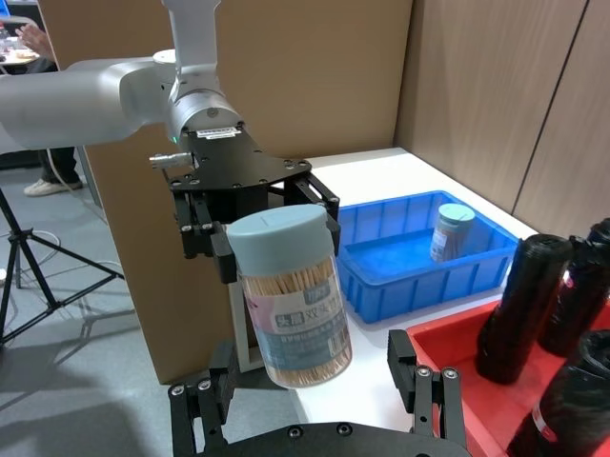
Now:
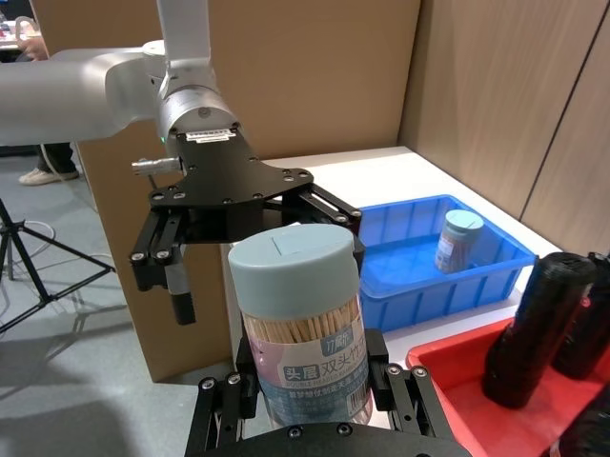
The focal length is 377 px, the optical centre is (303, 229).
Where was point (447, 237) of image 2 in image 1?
[440, 229]
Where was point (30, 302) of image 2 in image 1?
[37, 309]
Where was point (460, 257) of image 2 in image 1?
[454, 248]
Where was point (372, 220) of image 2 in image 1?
[369, 216]
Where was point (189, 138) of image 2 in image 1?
[199, 135]
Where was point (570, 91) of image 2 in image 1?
[554, 90]
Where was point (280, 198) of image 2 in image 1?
[282, 185]
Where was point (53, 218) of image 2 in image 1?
[58, 227]
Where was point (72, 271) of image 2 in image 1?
[79, 279]
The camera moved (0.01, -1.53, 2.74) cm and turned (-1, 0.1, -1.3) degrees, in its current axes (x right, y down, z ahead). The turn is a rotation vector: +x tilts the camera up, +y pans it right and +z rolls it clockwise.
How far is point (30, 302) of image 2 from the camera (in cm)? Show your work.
Match in image 1: (37, 309)
Lens distortion: small
Without the rotation = (37, 309) rotated by (1, -0.1, 1.3) degrees = (35, 296)
Parallax in y = 296 - 302 = -6 px, too small to triangulate
Depth by eye ≈ 133.8 cm
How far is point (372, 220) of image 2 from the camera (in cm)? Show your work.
Match in image 1: (369, 216)
Lens distortion: small
Without the rotation = (369, 216) rotated by (1, -0.1, 1.3) degrees = (369, 211)
Parallax in y = 211 - 220 = -9 px, too small to triangulate
Depth by eye ≈ 54.9 cm
